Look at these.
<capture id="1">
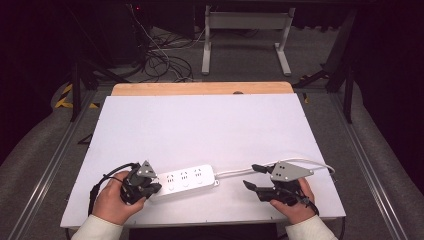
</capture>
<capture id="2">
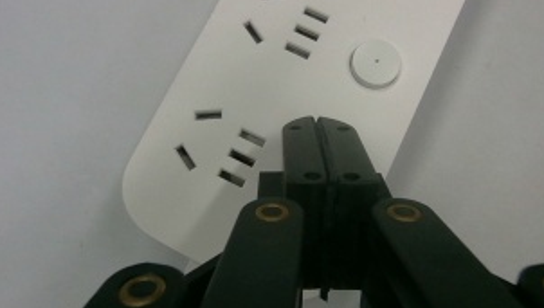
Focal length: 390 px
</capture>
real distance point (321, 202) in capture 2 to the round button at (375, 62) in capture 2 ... 5.6 cm.
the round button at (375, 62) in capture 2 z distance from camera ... 11.6 cm.
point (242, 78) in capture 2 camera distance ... 11.7 cm.
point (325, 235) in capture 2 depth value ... 8.0 cm.
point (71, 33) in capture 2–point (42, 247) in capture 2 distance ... 8.1 cm.
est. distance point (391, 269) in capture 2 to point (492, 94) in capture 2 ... 11.2 cm.
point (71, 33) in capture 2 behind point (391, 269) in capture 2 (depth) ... 9.1 cm.
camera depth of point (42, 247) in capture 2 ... 13.8 cm.
